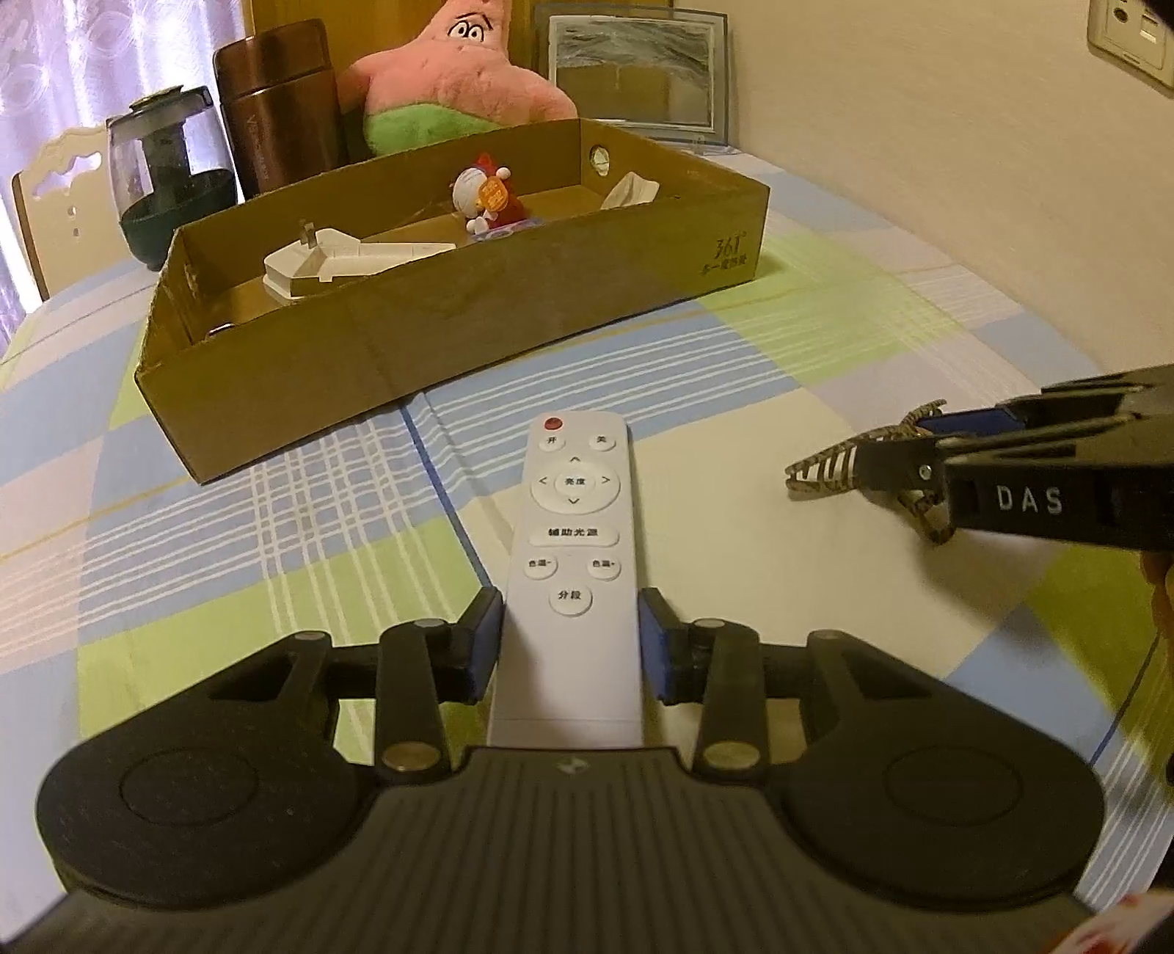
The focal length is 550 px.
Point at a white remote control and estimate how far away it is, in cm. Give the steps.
Location: (573, 544)
Edges: (505, 579), (637, 579)
Size in pixels = 637 - 505 = 132 px
Physical size ≈ 3.8 cm
Distance = focal length × physical size / size in pixels = 550 × 3.8 / 132 = 15.8 cm
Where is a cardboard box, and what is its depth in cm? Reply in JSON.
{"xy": [514, 309], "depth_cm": 24.2}
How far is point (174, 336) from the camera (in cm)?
21.8
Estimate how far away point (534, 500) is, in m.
0.183
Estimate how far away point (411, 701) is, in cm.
7.3
